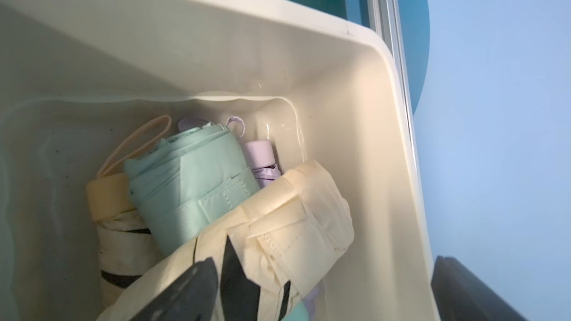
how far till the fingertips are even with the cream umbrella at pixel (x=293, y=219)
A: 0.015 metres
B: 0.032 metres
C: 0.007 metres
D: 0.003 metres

B

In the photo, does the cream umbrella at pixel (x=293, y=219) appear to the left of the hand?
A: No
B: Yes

B

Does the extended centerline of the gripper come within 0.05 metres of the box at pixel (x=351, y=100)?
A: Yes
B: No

A

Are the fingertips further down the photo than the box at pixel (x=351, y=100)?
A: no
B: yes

B

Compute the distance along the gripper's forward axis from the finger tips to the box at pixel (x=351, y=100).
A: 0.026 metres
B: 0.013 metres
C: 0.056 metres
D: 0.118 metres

D

